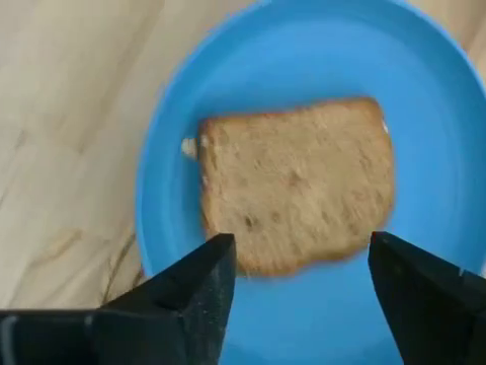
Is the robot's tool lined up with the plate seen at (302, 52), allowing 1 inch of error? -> No.
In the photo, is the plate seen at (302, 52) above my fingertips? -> Yes.
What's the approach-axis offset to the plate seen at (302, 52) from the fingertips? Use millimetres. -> 72
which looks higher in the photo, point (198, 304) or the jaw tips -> The jaw tips.
